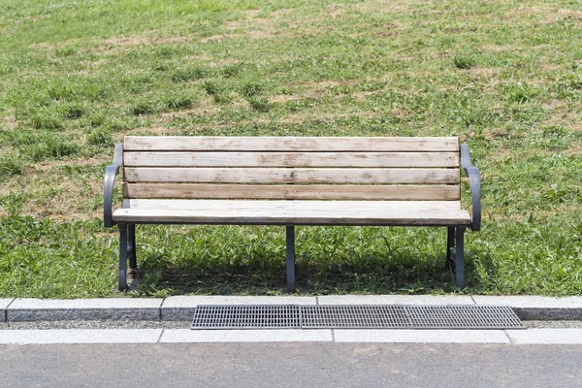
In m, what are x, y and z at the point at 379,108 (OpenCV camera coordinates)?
(1.15, -1.11, 10.54)

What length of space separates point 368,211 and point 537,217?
2251mm

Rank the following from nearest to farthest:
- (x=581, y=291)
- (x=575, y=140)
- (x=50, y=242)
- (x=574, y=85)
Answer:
(x=581, y=291)
(x=50, y=242)
(x=575, y=140)
(x=574, y=85)

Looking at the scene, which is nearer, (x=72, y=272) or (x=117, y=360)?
(x=117, y=360)

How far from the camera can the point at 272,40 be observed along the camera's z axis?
14945 mm

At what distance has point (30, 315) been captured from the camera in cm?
518

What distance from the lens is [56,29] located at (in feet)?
59.6

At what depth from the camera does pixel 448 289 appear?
18.5ft

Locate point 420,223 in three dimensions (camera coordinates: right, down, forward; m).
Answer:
(0.87, 0.20, 5.44)

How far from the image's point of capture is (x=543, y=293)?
212 inches

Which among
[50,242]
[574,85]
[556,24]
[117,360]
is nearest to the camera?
[117,360]

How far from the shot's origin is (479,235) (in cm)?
667

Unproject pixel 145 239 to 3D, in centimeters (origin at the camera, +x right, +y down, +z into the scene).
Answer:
(-119, 37, 664)

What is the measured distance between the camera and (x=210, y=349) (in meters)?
4.73

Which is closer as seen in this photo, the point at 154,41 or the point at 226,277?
the point at 226,277

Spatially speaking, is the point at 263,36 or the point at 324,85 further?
the point at 263,36

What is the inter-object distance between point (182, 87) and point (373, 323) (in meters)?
7.66

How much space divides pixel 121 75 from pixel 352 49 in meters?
3.81

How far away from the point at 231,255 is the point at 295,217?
0.91 meters

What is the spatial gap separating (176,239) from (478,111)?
4941mm

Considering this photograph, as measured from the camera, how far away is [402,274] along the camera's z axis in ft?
19.2

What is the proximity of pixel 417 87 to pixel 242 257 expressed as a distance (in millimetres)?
5764

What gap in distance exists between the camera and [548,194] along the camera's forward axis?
7.58 m
